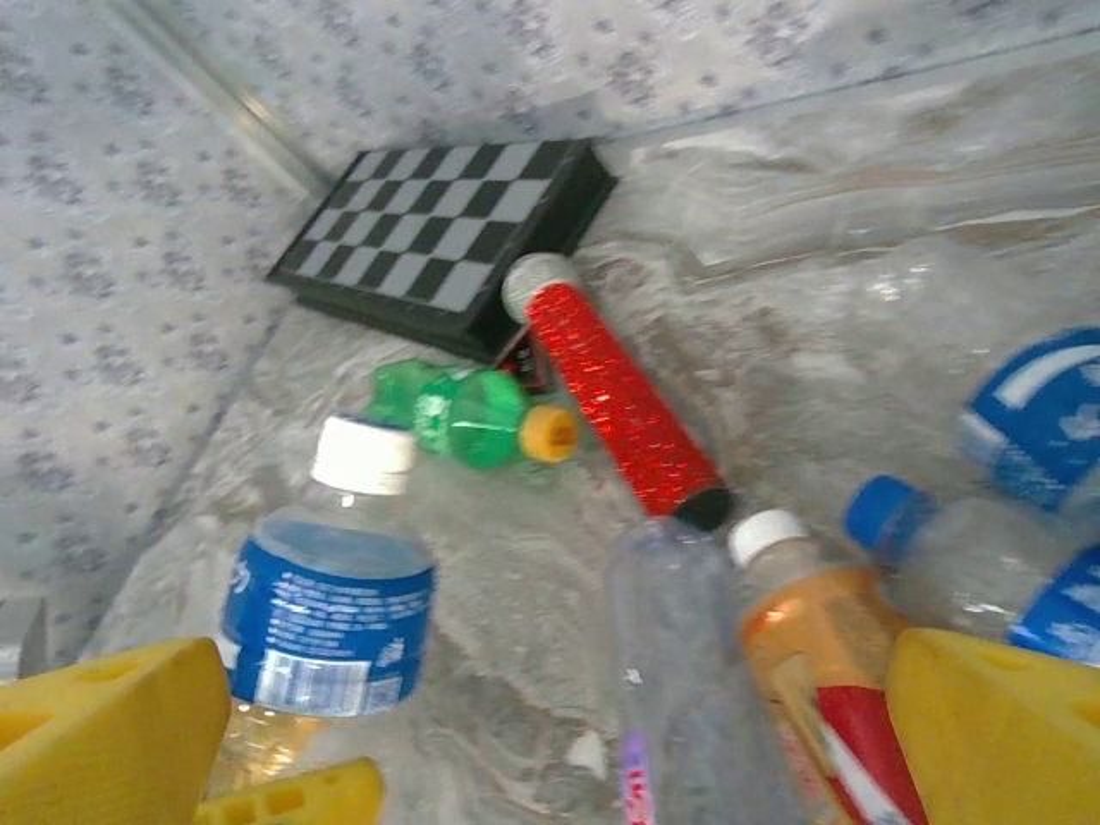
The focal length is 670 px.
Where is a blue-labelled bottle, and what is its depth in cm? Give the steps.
Position in the image: (334, 574)
Edges: (306, 743), (356, 422)
Apparent span = sqrt((356 - 306)^2 + (743 - 422)^2) = 325 px
Actual span: about 10.2 cm
Distance = focal length * actual span / apparent span = 670 * 10.2 / 325 = 21.0 cm
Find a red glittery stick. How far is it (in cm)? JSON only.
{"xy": [674, 480], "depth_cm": 31.0}
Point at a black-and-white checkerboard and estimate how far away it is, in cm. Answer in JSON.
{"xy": [418, 232], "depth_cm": 56.2}
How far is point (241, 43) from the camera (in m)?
0.647
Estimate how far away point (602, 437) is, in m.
0.355
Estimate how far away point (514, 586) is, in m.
0.375
